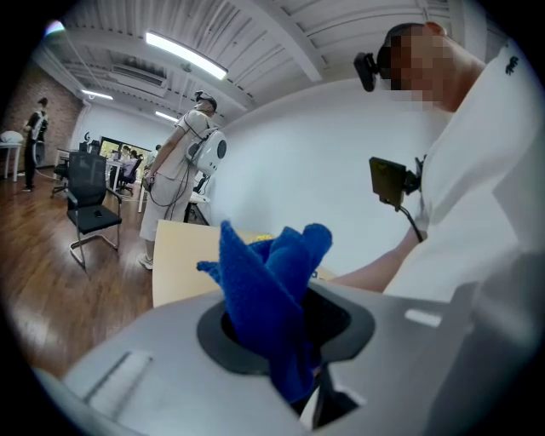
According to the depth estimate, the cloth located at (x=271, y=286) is 0.06 m from the camera.
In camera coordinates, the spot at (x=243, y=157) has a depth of 1.94 m.
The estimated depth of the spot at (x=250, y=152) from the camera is 1.84 m.
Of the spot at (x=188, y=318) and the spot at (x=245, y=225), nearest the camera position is the spot at (x=188, y=318).
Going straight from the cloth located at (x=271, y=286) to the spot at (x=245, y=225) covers 1.60 m.
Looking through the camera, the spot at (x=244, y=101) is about 2.04 m away.
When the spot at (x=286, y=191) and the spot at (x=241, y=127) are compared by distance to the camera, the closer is the spot at (x=286, y=191).
